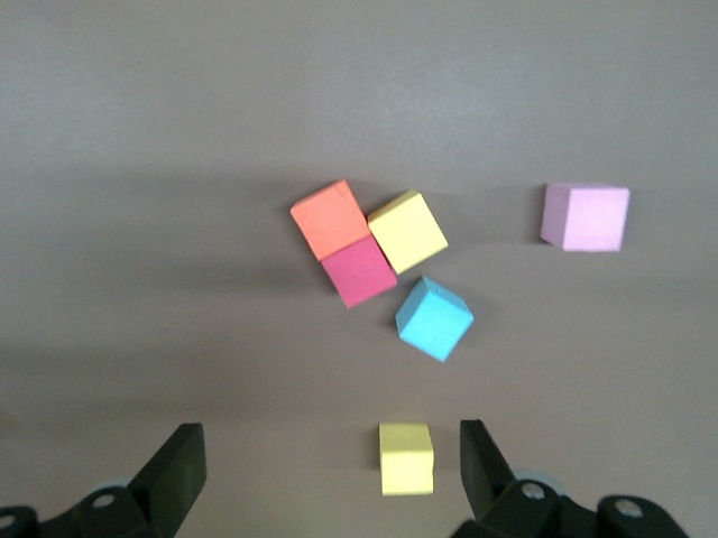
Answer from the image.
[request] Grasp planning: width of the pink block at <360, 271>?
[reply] 6.0 centimeters.
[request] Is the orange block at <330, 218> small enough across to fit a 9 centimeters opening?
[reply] Yes.
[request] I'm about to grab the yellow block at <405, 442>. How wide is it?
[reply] 6.4 centimeters.
